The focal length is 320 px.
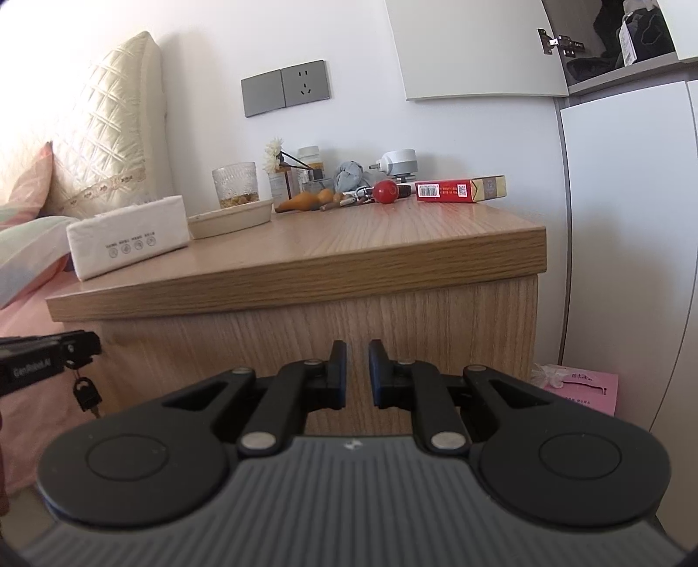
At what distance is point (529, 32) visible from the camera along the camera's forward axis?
17.59 inches

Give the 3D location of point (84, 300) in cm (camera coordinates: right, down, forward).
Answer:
(-21.1, 2.4, 18.7)

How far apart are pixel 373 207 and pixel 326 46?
40.3 centimetres

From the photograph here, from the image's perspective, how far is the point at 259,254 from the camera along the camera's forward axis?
0.622 feet

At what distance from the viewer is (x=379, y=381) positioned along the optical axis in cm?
9.3

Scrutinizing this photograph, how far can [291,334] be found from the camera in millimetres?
182

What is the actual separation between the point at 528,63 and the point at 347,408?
2.169 ft

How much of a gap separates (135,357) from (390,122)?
1.782 feet

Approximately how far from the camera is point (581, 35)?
16.80 inches

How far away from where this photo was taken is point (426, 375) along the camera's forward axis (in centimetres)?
8.9

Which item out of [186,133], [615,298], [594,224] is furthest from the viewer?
[186,133]

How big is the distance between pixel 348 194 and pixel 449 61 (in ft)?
1.114

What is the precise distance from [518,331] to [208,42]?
74.4 cm

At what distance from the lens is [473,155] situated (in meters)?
0.561

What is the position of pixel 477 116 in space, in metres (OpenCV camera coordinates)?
(0.234, -0.293, 0.538)

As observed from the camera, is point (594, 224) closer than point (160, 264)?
No

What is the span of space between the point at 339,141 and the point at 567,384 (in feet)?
1.973

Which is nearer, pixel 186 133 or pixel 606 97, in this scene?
pixel 606 97

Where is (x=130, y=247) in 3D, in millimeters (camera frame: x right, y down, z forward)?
(-221, -22, 265)

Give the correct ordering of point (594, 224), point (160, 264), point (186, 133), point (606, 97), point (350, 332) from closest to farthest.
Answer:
point (350, 332)
point (160, 264)
point (606, 97)
point (594, 224)
point (186, 133)

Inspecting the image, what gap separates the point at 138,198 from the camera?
1.618ft

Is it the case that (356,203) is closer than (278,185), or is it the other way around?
(356,203)

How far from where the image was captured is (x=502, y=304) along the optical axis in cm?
16.5
